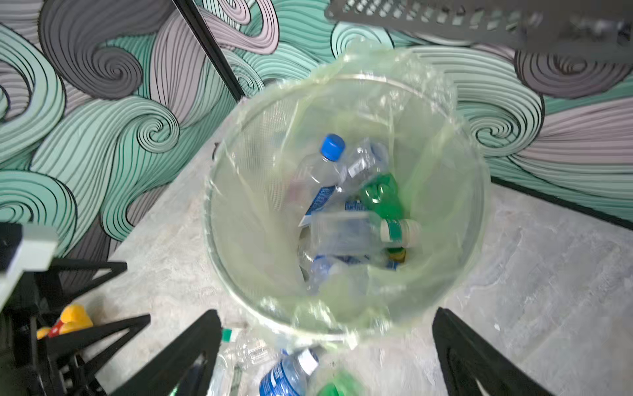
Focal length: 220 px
Compute the lateral displacement of the blue label at (275, 377) from the center of the fingertips.
Left 7.3 cm
depth of the blue label at (275, 377)
Around 34.0 cm
Along the approach vector, what's the offset from the TCP to the blue cap at (332, 147)?
Around 25.7 cm
gripper has to go left to reach the blue cap at (332, 147)? Write 1 for yes and 0 for no.
0
Self-check: in my camera frame, up or down to aim at the blue label at (275, 377)?
Down
